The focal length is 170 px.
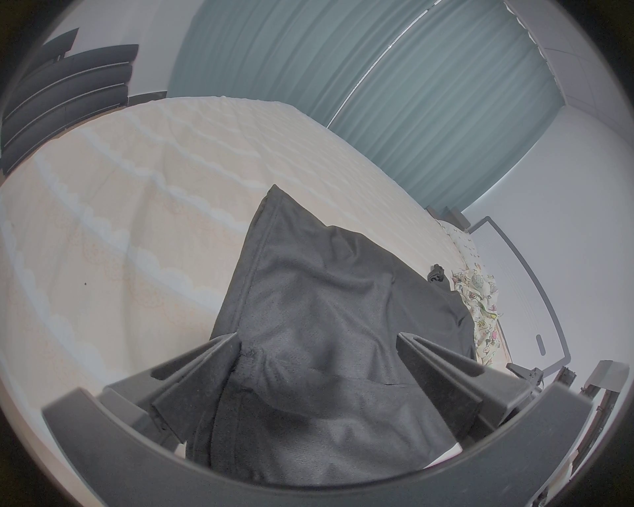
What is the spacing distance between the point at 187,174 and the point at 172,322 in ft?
0.54

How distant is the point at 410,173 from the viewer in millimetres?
1430

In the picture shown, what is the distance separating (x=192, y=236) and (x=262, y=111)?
2.037 ft

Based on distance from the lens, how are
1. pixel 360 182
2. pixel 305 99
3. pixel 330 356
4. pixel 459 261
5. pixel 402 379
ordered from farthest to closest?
1. pixel 305 99
2. pixel 459 261
3. pixel 360 182
4. pixel 402 379
5. pixel 330 356

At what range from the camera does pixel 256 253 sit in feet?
0.47

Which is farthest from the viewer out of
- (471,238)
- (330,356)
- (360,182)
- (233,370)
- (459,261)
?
(471,238)

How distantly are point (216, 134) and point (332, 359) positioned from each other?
375mm

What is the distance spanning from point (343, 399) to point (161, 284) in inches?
6.12

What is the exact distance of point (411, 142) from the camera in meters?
1.23

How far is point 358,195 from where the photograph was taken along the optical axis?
1.374 ft

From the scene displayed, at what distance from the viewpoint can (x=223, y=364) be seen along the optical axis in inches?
2.81

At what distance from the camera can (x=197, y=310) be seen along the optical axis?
0.325 feet

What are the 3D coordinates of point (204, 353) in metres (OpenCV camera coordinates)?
(-0.050, 0.045, 0.062)

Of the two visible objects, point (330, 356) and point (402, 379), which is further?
point (402, 379)

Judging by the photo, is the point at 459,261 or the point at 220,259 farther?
the point at 459,261

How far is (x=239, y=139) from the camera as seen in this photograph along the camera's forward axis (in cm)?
27.1

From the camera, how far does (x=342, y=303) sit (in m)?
0.17

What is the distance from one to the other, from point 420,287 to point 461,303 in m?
0.26

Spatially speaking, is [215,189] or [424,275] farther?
[424,275]

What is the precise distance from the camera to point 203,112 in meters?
0.27

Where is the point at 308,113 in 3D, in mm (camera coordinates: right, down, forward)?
(-61, -1163, 1180)

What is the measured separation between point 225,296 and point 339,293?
107 mm

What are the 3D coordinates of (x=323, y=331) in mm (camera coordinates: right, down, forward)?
(7, 66, 137)
